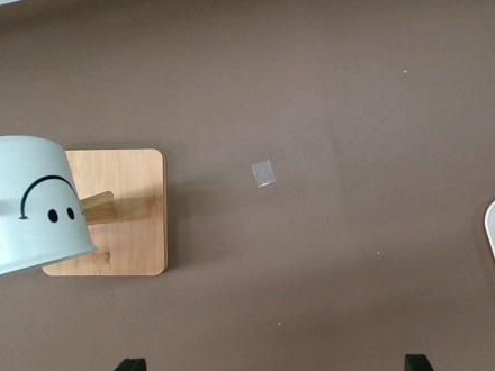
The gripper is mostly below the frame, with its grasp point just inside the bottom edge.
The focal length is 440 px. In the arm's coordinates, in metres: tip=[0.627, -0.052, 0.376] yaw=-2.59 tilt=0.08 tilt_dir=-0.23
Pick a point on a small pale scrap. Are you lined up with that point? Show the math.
Small pale scrap: pixel (263, 173)
Where the gripper would land: (315, 241)
Error right in the picture ≈ -0.063 m
Error up in the picture ≈ 0.086 m
Picture right, in the arm's axes = (cos(yaw), sin(yaw)) = (cos(-2.59), sin(-2.59)) = (-0.852, -0.524)
Picture up, in the arm's axes = (-sin(yaw), cos(yaw)) = (0.524, -0.852)
Move = error right × picture right + error up × picture up = -0.063 × (-0.852, -0.524) + 0.086 × (0.524, -0.852) = (0.099, -0.040) m
New position = tip + move = (0.627, -0.052) + (0.099, -0.040) = (0.726, -0.092) m
Length of the move = √(0.099² + (-0.040)²) = 0.107 m
Lined up (within 0.02 m)? 0.107 ≥ 0.02, so no
